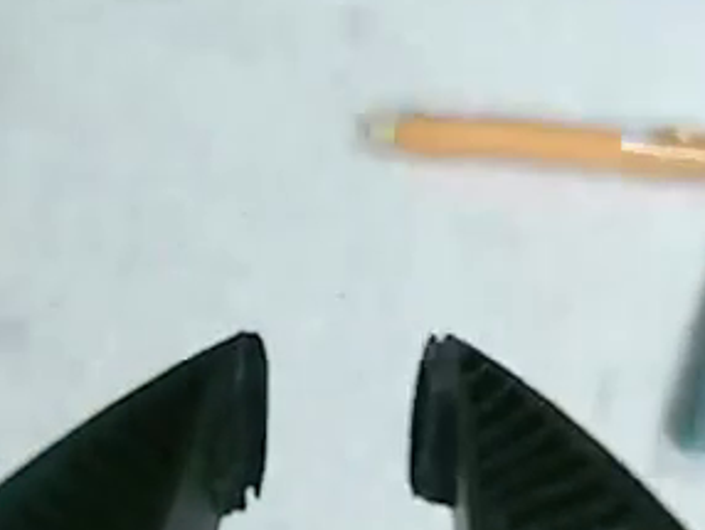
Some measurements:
[request] For this image, determine the depth of the yellow pen at pixel (602, 146). Answer in inches.
[reply] Along the camera's viewing axis, the yellow pen at pixel (602, 146) is 13.2 inches out.
[request] What's the distance from my viewpoint to pixel (314, 134) in inches?
[reply] Looking through the camera, pixel (314, 134) is about 12.4 inches away.
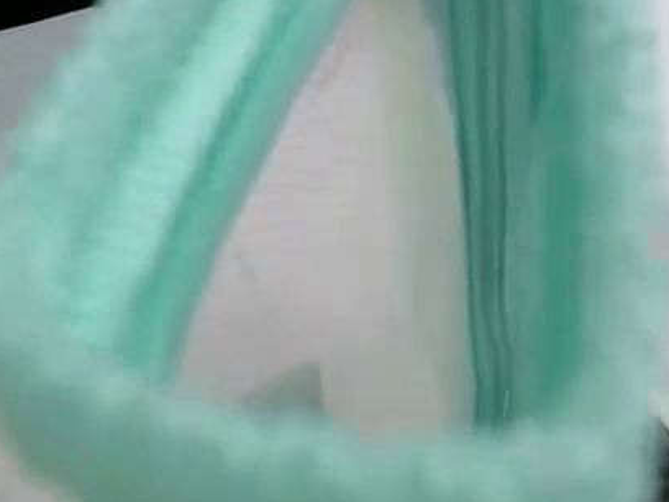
[request] For this image, determine the depth of pixel (382, 186). Answer in inches.
[reply] Along the camera's viewing axis, pixel (382, 186) is 10.6 inches out.
[request] What's the distance from my viewpoint to pixel (2, 48) in inches?
[reply] Looking through the camera, pixel (2, 48) is about 16.2 inches away.
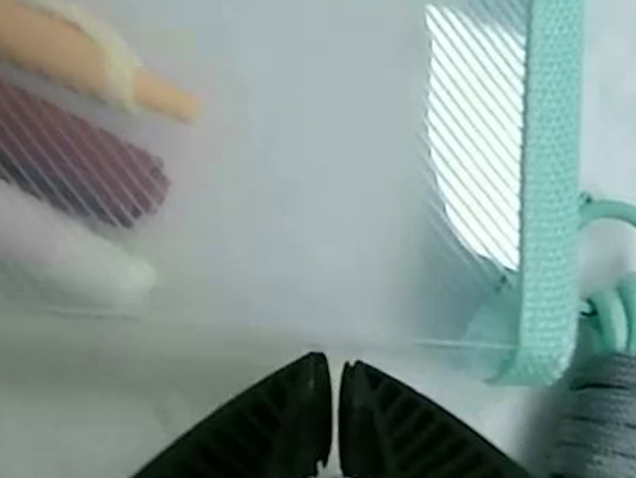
[request] For this image, determine the depth of pixel (116, 219). Answer in inches.
[reply] Along the camera's viewing axis, pixel (116, 219) is 6.6 inches out.
[request] What's the distance from my viewpoint to pixel (552, 95) in inches?
[reply] Looking through the camera, pixel (552, 95) is about 6.5 inches away.
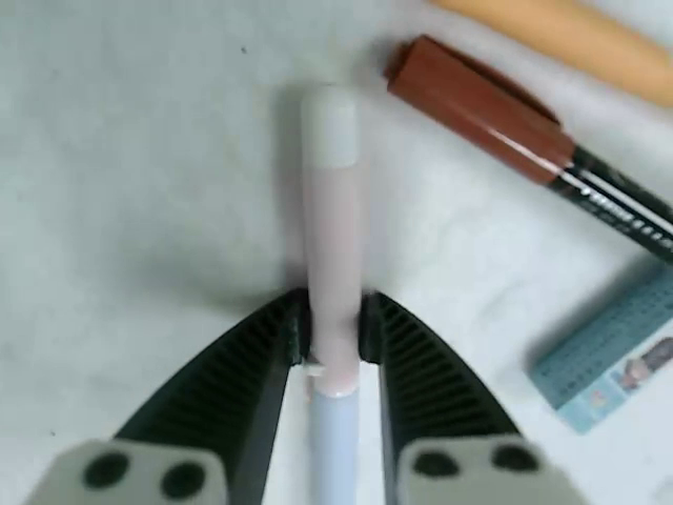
[request] For this image, determine the depth of pixel (361, 213). Answer in inches.
[reply] Along the camera's viewing axis, pixel (361, 213) is 5.0 inches out.
[request] What's the distance from my viewpoint to pixel (35, 165) in inches?
[reply] Looking through the camera, pixel (35, 165) is about 4.3 inches away.
